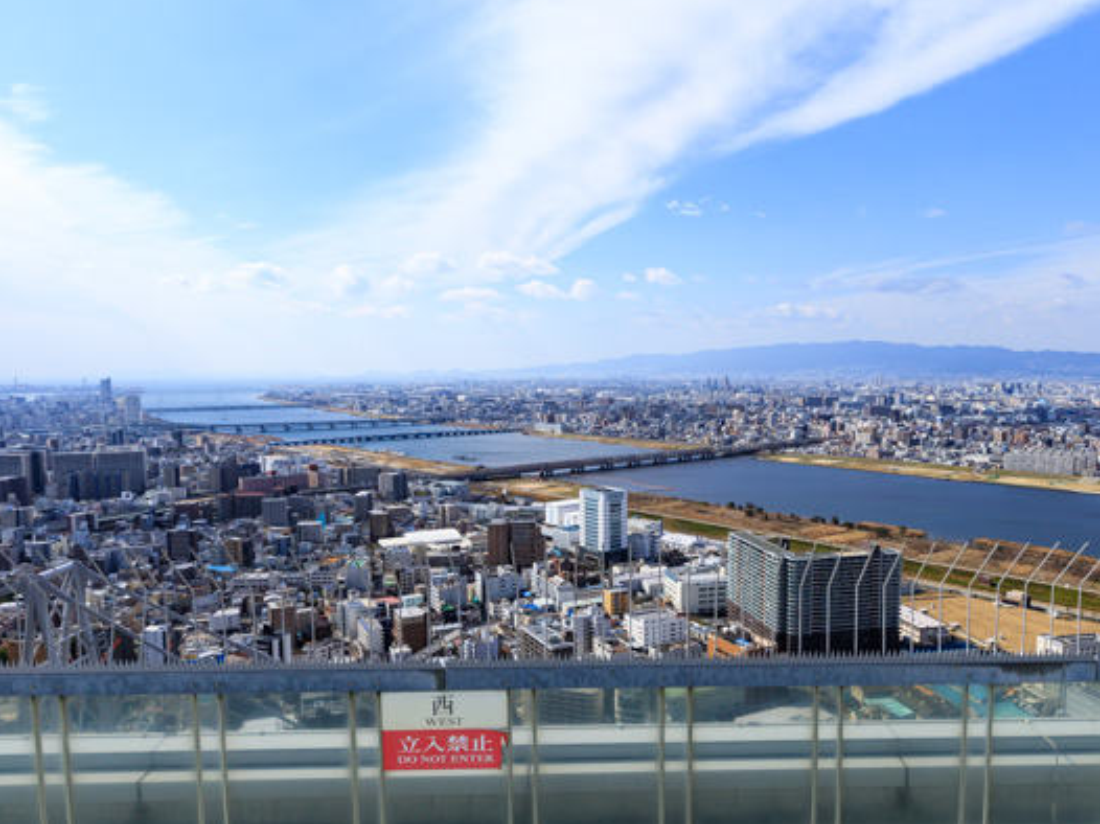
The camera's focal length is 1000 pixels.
1. depth of the sign located at (444, 730)
3.6 m
2. depth of the red sign located at (444, 749)
3.7 m
3. depth of point (90, 812)
3.7 m
4. depth of point (203, 758)
3.7 m
5. depth of point (676, 774)
3.7 m
6. depth of point (806, 795)
3.7 m
7. How much distance lies between the red sign located at (444, 749) and point (203, 758), point to point?
0.9 m
